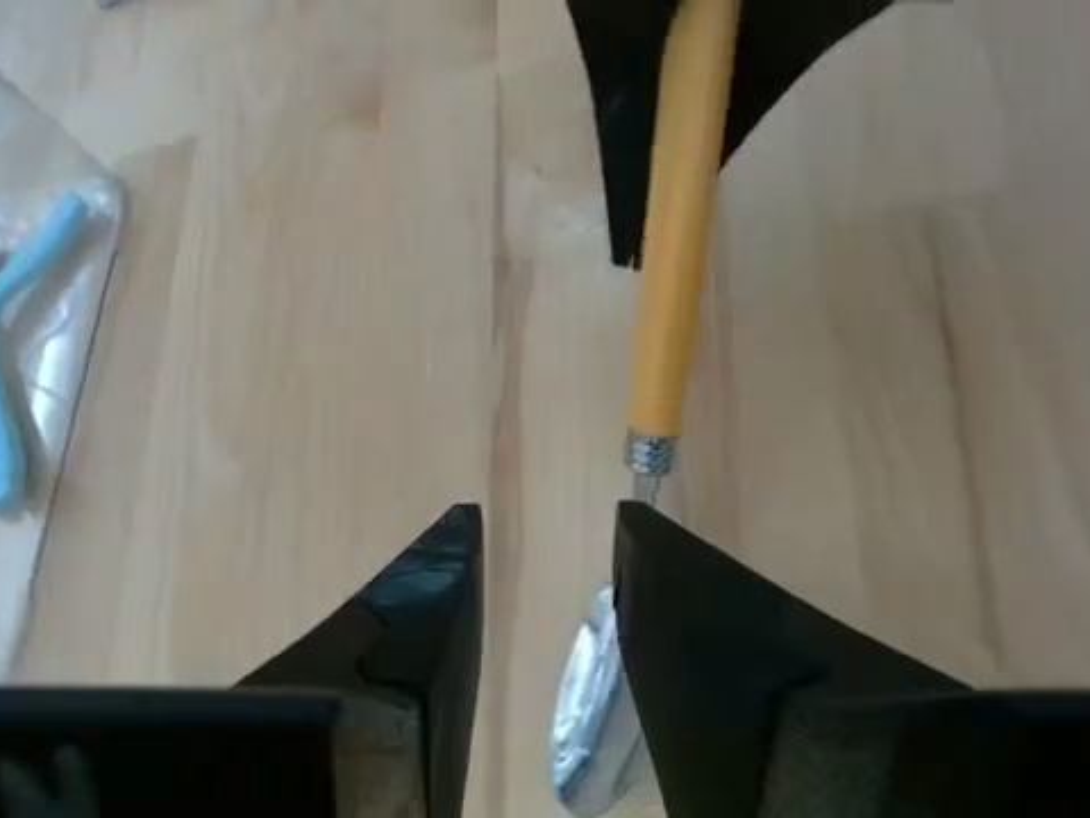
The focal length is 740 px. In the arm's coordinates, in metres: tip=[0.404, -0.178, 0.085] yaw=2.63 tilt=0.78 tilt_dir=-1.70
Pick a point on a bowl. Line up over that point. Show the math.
Bowl: at (584, 696)
Spot straight below the gripper: (635, 609)
Gap right in the picture ≈ -0.016 m
Gap up in the picture ≈ -0.021 m
Picture right, in the arm's axes = (cos(yaw), sin(yaw)) = (cos(2.63), sin(2.63)) = (-0.872, 0.490)
Picture up, in the arm's axes = (-sin(yaw), cos(yaw)) = (-0.490, -0.872)
Move = gap right × picture right + gap up × picture up = -0.016 × (-0.872, 0.490) + (-0.021) × (-0.490, -0.872) = (0.024, 0.010) m
Goal = tip + move = (0.404, -0.178) + (0.024, 0.010) = (0.428, -0.168) m
Length of the move = √(0.024² + 0.010²) = 0.026 m
Lined up already (within 0.02 m)? 0.026 ≥ 0.02, so no
